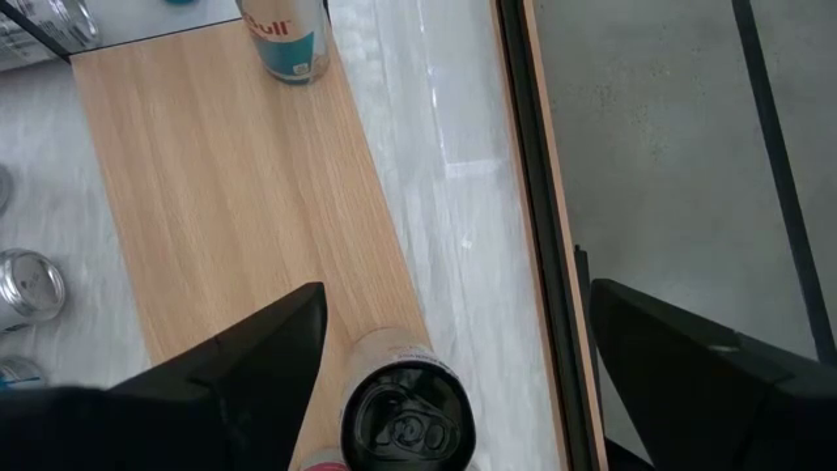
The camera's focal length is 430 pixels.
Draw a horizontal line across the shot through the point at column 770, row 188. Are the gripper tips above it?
no
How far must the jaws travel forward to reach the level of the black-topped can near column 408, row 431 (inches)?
1.2in
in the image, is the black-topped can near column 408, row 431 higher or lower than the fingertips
lower
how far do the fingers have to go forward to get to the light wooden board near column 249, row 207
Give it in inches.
8.4in
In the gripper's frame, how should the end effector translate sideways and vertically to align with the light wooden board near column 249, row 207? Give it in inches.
left by 5.4in / down by 1.5in
